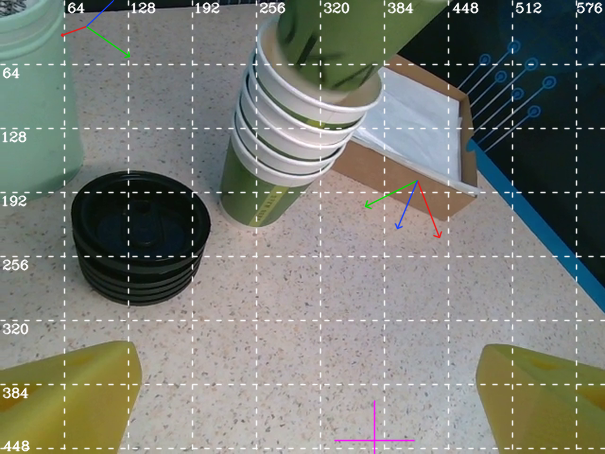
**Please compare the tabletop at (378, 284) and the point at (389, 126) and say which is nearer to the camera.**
tabletop at (378, 284)

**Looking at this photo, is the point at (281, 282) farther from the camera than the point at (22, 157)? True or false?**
True.

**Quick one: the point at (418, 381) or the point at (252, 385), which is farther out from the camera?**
point at (418, 381)

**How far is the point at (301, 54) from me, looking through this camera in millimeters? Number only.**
199

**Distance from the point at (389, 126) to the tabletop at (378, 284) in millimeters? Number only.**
195

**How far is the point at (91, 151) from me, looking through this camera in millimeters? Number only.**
338

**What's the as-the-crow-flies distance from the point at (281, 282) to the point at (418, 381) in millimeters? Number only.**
163

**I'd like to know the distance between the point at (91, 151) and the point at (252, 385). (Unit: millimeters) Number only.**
254

